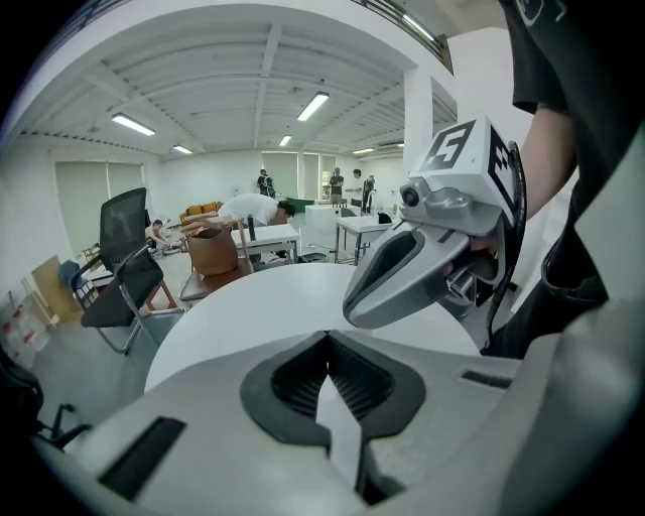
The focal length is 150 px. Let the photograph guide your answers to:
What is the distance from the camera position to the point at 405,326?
22.9cm

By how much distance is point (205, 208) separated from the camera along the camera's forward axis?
4566 mm

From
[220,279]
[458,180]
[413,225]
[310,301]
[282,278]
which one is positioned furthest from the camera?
[220,279]

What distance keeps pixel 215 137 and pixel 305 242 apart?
432.1 cm

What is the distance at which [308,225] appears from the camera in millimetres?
4042

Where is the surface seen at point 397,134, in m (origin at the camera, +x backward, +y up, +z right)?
(-3.519, 3.600, 2.162)

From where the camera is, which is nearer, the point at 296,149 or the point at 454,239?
the point at 454,239

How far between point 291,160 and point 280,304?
238.09 inches

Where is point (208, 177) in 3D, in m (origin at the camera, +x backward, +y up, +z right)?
(-4.293, 2.803, -4.120)

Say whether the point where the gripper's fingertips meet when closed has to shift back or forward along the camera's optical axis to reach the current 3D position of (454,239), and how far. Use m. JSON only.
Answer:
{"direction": "back", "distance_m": 0.025}

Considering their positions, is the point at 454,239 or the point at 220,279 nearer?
the point at 454,239

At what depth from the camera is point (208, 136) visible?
10.064 feet

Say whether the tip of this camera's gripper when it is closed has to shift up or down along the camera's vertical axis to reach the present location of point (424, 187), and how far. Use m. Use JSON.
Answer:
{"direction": "up", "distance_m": 0.113}

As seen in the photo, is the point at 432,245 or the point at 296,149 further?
the point at 296,149

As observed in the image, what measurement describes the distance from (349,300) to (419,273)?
58 millimetres

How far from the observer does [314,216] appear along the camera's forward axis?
3767 millimetres

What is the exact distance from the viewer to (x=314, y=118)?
3.063 m

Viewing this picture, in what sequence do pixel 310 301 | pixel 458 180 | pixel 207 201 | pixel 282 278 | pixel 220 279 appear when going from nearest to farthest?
pixel 458 180
pixel 310 301
pixel 282 278
pixel 220 279
pixel 207 201

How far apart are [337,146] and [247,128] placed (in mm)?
3099

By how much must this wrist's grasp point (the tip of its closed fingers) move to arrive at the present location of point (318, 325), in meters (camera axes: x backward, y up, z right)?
(-0.134, -0.062, -0.017)

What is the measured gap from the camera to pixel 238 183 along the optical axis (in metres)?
4.752

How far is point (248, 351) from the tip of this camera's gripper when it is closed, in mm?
160

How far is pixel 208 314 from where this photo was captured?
0.768 feet

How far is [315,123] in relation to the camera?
3.343 m

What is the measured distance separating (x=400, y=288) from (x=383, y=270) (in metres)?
0.042

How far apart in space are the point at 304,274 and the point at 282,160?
233.86 inches

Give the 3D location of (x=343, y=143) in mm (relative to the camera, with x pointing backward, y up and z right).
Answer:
(-4774, 4109, 692)
